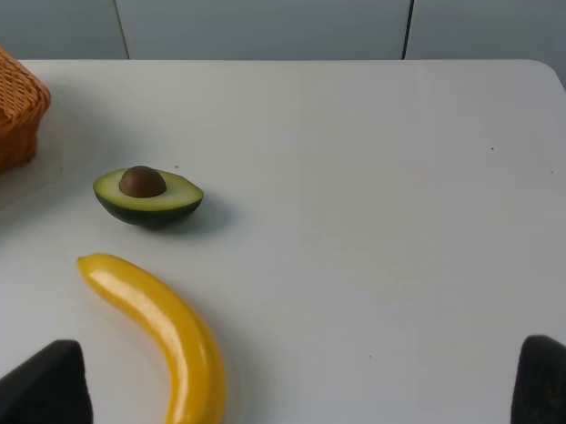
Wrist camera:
Prompt: Give the depth of point (521, 250) relative to the camera. Don't use digits.
Response: eighteen inches

Prompt: Estimate the distance from the camera to point (468, 277). Don't use digits.
Response: eighteen inches

Prompt: Estimate the camera's range to point (201, 318). Don't use digits.
Response: sixteen inches

